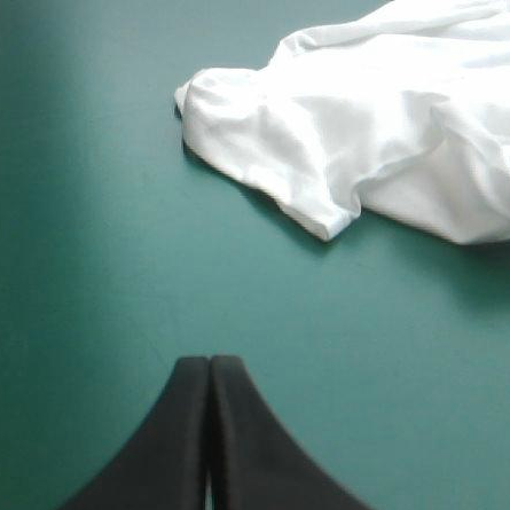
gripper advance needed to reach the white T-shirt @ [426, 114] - 0.196 metres
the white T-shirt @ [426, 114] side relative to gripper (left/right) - Right
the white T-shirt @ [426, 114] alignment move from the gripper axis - Right 0.113 metres, up 0.032 metres
